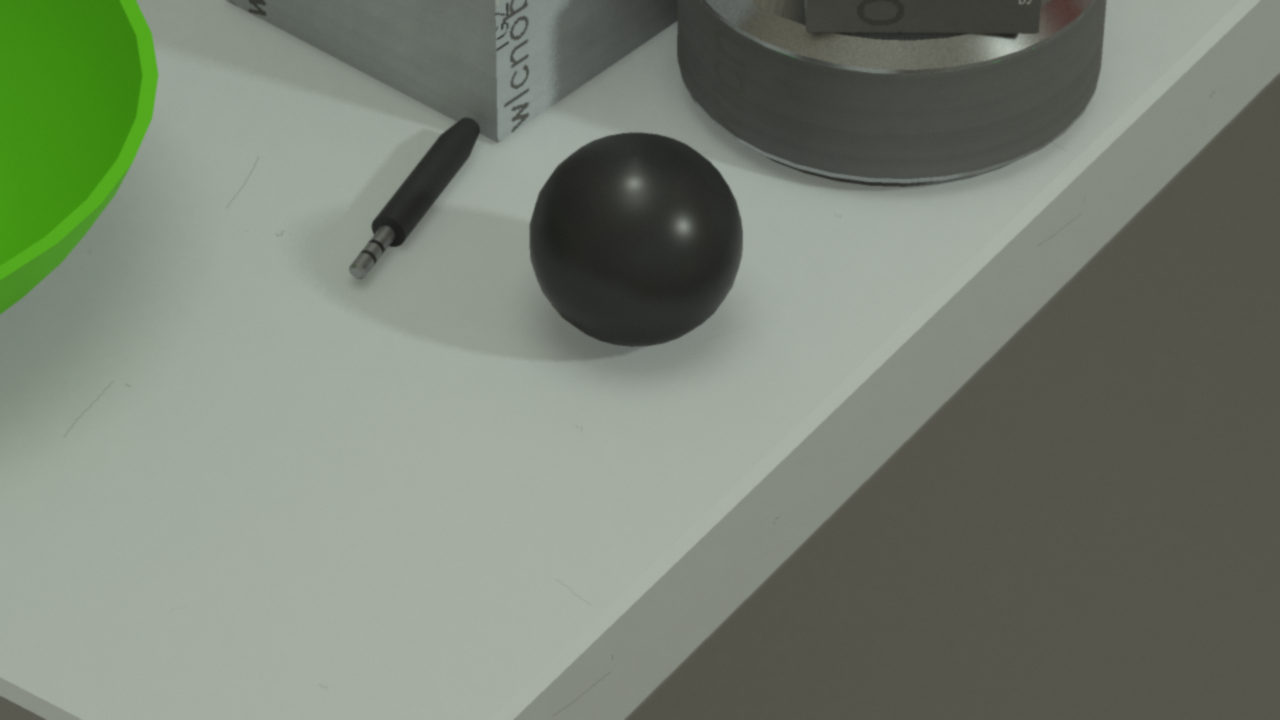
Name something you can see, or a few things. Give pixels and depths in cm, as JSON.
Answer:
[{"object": "plug", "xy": [418, 193], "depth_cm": 92.1}]

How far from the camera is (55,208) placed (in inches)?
35.48

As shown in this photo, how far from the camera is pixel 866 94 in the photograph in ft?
3.003

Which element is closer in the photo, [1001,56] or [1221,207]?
[1001,56]

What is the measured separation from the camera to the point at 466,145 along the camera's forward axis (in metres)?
0.935

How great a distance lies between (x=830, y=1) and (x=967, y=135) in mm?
40

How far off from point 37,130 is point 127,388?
0.214ft

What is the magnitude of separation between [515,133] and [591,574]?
132 millimetres

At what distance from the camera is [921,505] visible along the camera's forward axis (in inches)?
87.12

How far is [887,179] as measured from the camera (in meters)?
0.928

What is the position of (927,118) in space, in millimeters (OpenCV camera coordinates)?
(55, -46, 919)

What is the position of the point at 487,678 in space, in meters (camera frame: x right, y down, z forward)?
(-0.026, 0.055, 0.825)

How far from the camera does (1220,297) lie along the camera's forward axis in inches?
91.88

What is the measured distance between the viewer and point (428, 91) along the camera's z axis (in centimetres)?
95.0

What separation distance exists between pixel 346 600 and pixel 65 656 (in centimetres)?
5.0

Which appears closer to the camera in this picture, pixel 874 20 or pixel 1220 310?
pixel 874 20

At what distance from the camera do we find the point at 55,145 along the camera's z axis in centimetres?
91.5

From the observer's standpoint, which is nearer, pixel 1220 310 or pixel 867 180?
pixel 867 180
